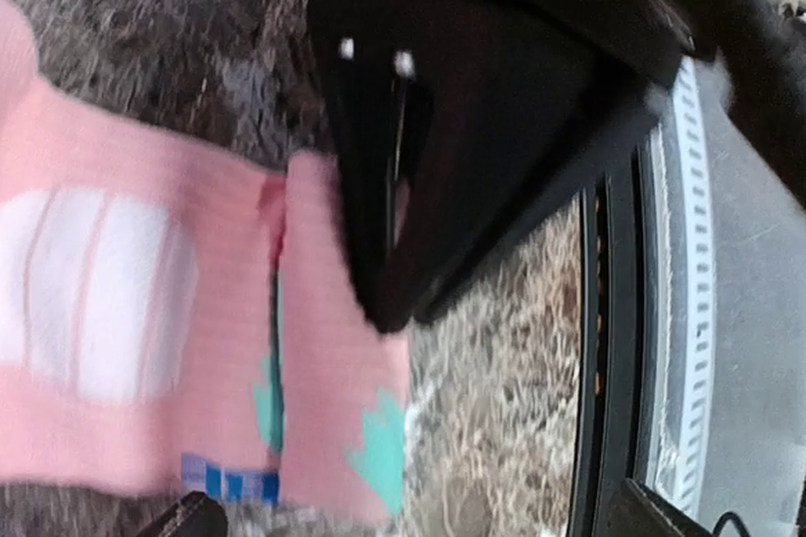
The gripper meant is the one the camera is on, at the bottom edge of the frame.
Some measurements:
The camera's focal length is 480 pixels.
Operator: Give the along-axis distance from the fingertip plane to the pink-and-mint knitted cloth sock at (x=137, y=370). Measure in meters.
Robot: 0.015 meters.
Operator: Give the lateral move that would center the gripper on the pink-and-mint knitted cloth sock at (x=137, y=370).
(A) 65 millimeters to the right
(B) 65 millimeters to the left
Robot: (B) 65 millimeters to the left
